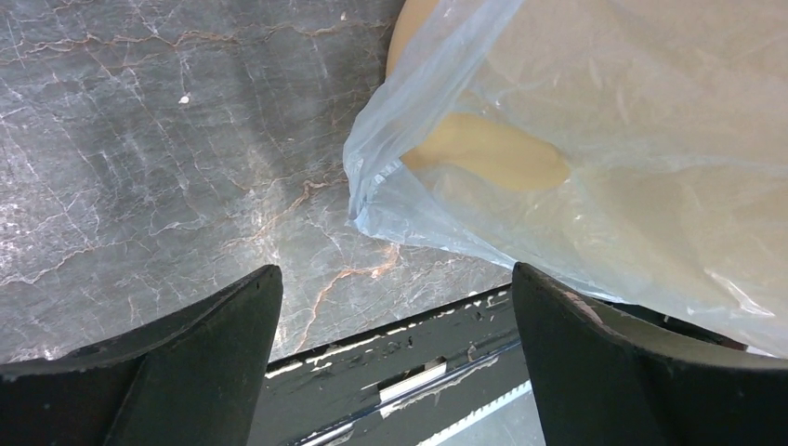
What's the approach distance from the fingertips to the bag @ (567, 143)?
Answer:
Roughly 3.1 centimetres.
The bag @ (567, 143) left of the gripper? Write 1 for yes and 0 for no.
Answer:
0
